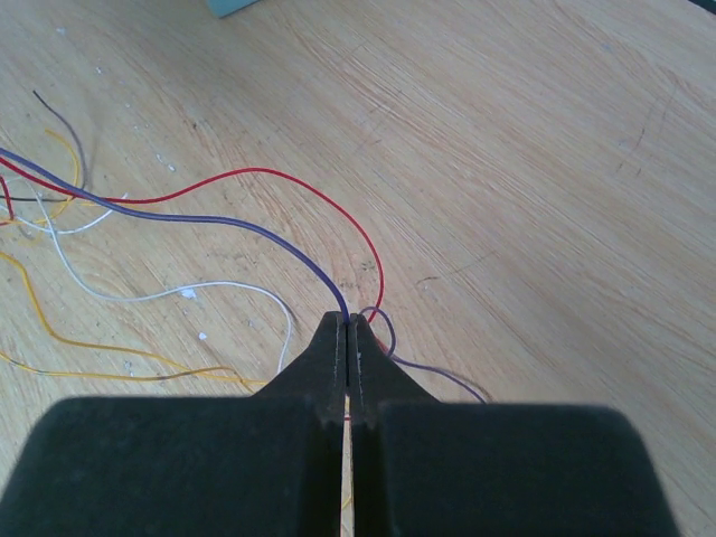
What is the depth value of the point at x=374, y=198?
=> 328 mm.
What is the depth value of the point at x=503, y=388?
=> 278 mm or so.
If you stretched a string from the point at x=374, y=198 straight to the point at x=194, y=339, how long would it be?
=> They're about 163 mm apart.
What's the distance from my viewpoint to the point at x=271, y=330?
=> Looks like 303 mm.
